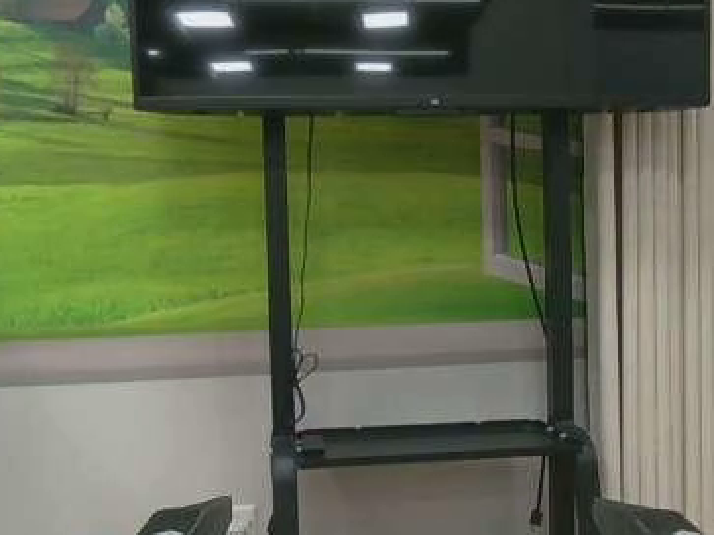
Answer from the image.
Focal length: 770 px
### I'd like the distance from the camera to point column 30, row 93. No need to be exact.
Approximately 5 ft.

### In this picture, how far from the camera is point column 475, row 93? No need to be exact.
Approximately 4 ft.

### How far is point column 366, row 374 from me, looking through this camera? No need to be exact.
Approximately 5 ft.

